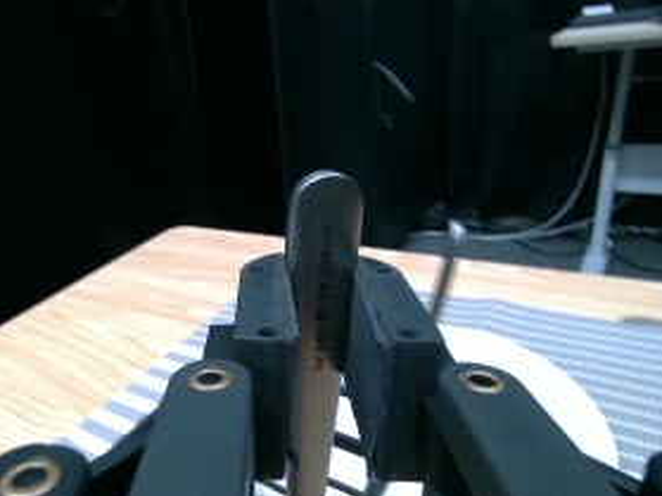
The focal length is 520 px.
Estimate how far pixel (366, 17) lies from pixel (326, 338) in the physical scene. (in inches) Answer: 58in
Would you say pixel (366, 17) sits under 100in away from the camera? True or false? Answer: True
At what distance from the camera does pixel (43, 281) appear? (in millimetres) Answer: 1184mm
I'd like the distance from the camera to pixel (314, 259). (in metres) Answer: 0.10m
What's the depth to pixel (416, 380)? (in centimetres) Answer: 8cm
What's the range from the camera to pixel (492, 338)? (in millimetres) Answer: 380mm
